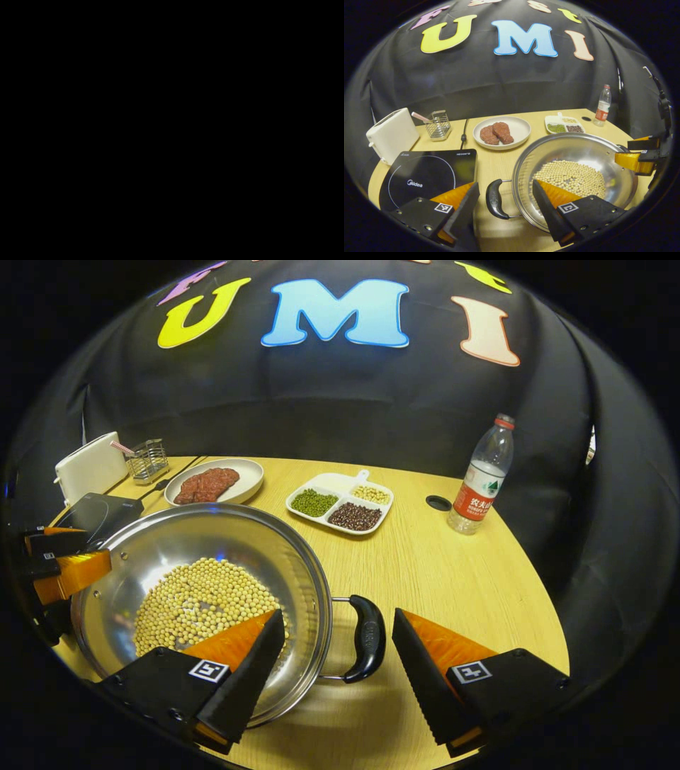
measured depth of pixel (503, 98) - 61 centimetres
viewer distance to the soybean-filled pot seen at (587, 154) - 26 centimetres
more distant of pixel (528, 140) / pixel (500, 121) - Pixel (500, 121)
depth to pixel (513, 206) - 18 centimetres
